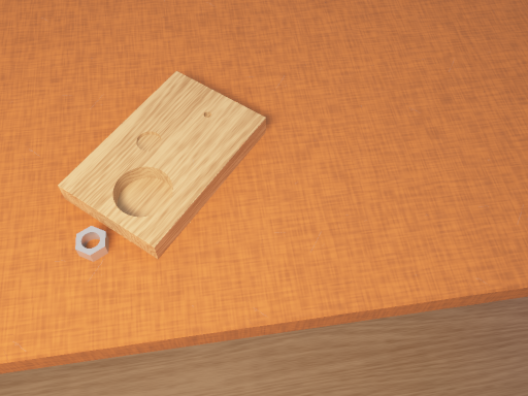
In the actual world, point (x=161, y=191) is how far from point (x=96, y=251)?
8cm.
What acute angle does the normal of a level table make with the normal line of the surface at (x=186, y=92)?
0°.
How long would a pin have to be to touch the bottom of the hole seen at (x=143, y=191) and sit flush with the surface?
2cm.
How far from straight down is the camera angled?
32°.
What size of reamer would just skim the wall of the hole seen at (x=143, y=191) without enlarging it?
5cm.
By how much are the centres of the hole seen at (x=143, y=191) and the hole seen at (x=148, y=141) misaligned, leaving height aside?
6cm.
